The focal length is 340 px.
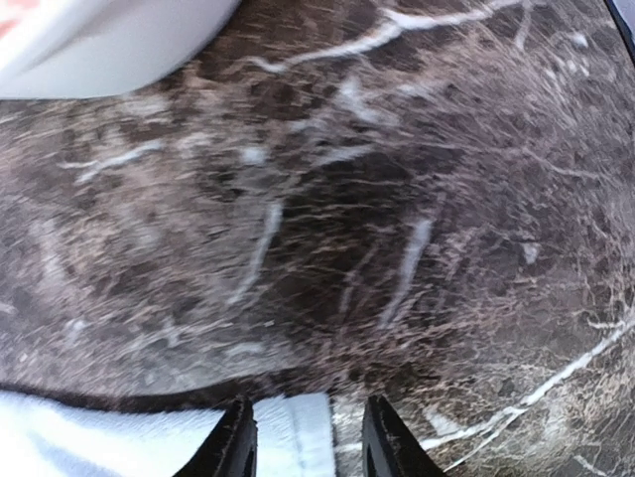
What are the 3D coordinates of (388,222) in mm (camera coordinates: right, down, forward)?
(28, -6, 116)

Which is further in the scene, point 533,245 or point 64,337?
point 64,337

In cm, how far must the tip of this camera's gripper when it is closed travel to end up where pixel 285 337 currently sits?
3.3

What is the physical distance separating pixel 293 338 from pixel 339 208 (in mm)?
50

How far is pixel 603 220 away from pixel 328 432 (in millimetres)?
145

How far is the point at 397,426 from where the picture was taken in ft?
0.24

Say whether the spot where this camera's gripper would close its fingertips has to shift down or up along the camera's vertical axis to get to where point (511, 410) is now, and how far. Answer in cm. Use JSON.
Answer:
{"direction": "down", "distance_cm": 2.0}

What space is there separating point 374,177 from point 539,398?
11.7 centimetres

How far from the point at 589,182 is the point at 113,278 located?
0.674 feet

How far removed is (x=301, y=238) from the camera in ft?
0.39

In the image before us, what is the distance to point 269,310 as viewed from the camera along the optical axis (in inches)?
4.79

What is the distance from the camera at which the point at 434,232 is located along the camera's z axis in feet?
0.38

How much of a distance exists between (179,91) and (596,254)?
187 mm

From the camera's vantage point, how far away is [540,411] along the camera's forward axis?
111 millimetres

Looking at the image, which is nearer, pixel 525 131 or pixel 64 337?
pixel 525 131

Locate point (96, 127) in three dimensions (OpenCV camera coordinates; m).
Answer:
(-0.095, -0.050, 0.128)

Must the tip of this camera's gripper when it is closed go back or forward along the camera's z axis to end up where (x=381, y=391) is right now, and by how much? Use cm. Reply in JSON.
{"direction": "forward", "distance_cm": 2.5}

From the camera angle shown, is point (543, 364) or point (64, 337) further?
point (64, 337)

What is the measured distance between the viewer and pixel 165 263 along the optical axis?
125 mm

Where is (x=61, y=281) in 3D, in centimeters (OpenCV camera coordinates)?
(-11.8, 2.0, 13.2)

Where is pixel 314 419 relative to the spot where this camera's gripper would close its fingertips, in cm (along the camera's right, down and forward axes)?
(0.2, 1.9, 2.8)

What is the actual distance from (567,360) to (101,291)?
0.20 metres

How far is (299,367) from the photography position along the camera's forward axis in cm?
12.1

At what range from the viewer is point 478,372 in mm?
114

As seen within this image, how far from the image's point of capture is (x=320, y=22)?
11.6 centimetres
